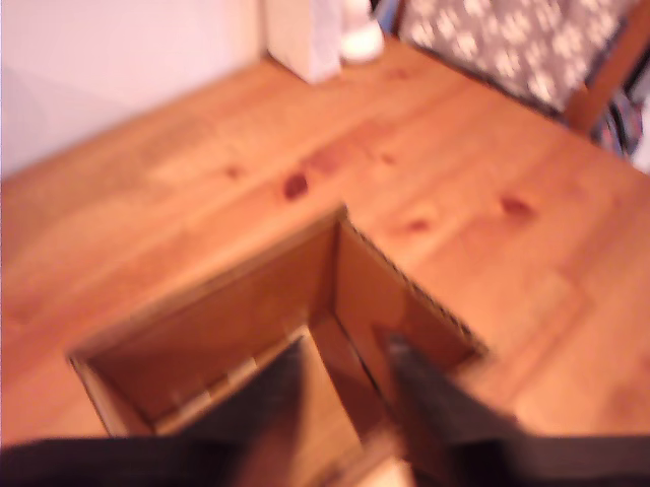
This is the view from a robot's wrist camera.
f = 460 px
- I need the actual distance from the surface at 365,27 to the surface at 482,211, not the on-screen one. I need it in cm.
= 29.7
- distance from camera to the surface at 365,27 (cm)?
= 59.7
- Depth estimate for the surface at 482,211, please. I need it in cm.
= 47.8
